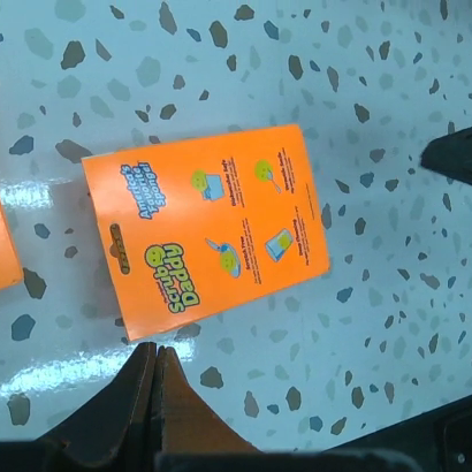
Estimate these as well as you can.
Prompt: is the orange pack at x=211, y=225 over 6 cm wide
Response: yes

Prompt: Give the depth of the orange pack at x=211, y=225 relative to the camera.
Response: approximately 26.2 cm

